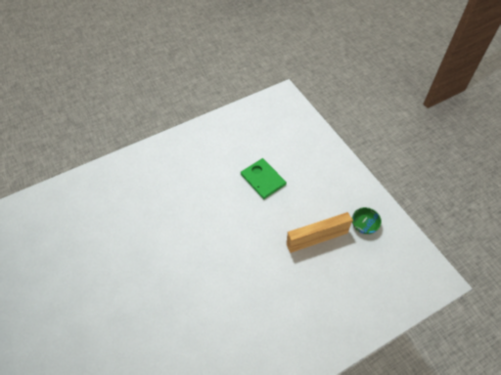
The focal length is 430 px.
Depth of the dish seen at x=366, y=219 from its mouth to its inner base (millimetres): 21
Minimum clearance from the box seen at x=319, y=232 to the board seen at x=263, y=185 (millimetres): 128
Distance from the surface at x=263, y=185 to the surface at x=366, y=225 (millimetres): 257
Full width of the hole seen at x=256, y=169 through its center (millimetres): 27
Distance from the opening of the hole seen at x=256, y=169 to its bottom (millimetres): 12
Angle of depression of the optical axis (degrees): 57
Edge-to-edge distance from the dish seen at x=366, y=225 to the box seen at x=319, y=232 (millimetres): 13
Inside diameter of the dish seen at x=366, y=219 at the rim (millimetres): 61
